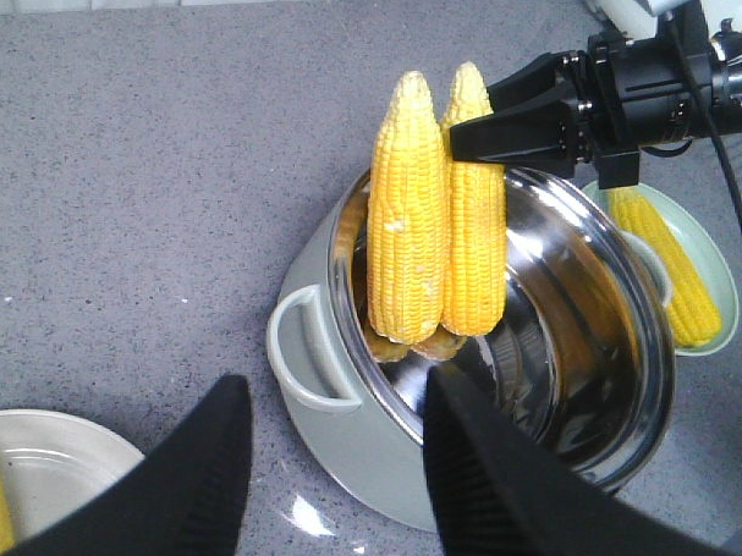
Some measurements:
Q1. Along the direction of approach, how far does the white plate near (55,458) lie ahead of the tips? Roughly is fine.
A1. approx. 19 cm

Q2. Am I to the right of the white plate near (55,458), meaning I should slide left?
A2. yep

